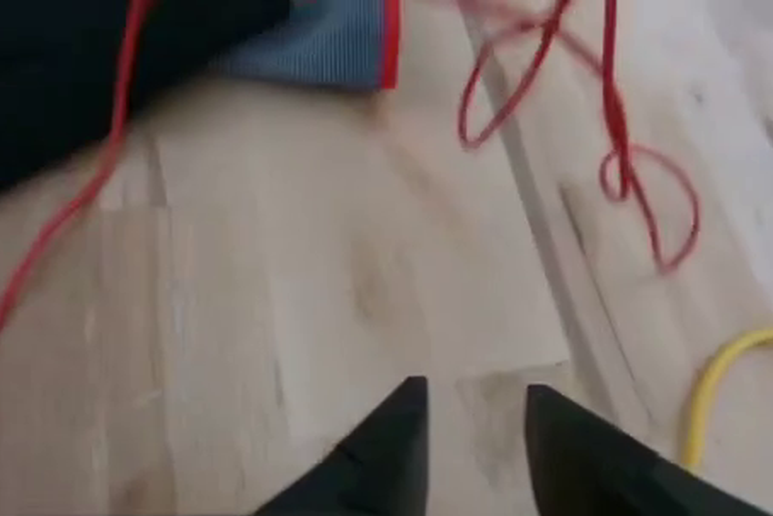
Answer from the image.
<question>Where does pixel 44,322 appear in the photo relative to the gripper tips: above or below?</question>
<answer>Above.</answer>
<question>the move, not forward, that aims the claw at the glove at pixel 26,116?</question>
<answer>Left 0.123 m / up 0.053 m.</answer>
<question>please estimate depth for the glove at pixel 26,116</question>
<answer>Approximately 0.152 m.</answer>
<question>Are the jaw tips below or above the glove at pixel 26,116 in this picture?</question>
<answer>Below.</answer>
